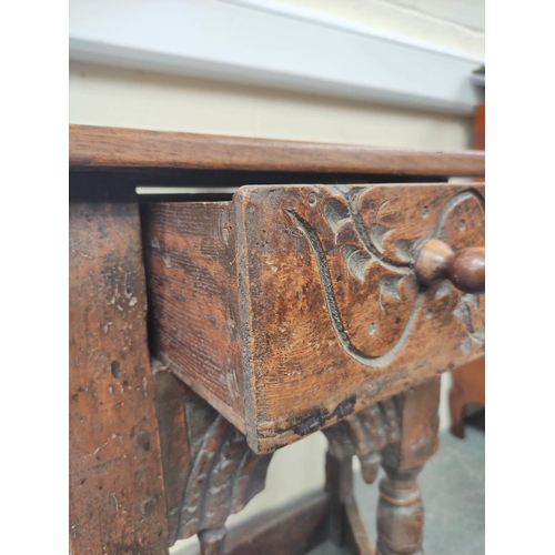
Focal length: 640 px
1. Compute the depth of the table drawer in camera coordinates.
About 494 millimetres
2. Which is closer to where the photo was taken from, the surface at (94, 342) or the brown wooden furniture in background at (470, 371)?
The surface at (94, 342)
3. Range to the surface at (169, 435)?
About 613 millimetres
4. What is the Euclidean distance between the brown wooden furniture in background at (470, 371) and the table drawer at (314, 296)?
About 991 millimetres
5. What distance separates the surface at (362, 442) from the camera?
About 715 millimetres
